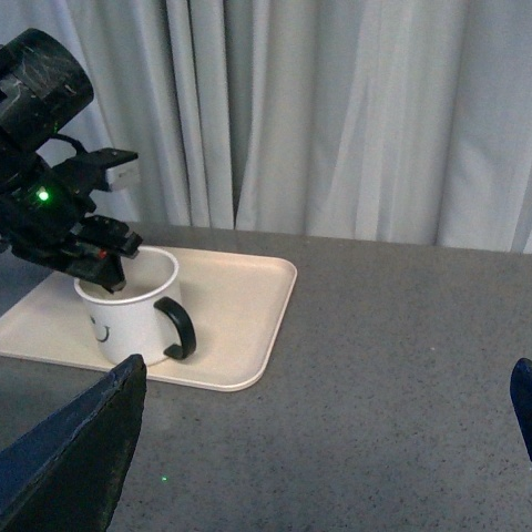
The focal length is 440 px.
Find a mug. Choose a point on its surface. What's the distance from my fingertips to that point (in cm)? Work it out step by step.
Where the fingertips would meet: at (327, 370), depth ≈ 10.0 cm
Mug: at (139, 320), depth ≈ 38.9 cm
Ahead = object depth - fingertip depth = 38.9 - 10.0 = 28.9 cm
Right of the fingertips ≈ -14.4 cm
Down from the fingertips ≈ 2.1 cm
Distance = sqrt(ahead^2 + right^2 + down^2) = sqrt(28.9^2 + (-14.4)^2 + 2.1^2) = 32.4 cm
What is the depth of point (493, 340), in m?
0.461
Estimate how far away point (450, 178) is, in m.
0.568
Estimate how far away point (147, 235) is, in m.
0.681
